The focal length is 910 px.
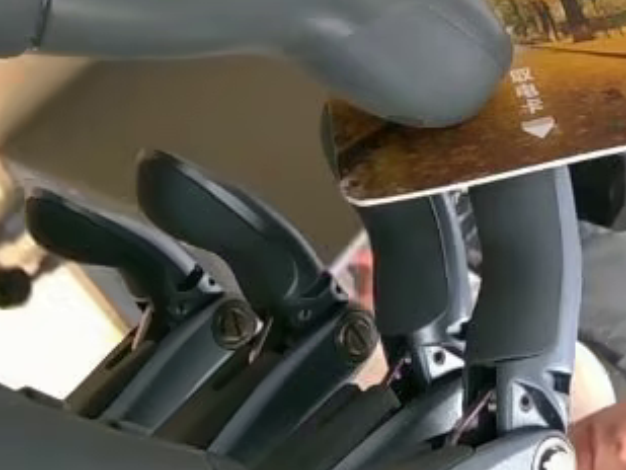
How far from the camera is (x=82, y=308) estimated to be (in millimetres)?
639

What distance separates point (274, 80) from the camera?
0.474m

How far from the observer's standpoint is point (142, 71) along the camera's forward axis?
530 mm

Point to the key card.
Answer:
(537,5)

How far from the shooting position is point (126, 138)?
0.487 meters
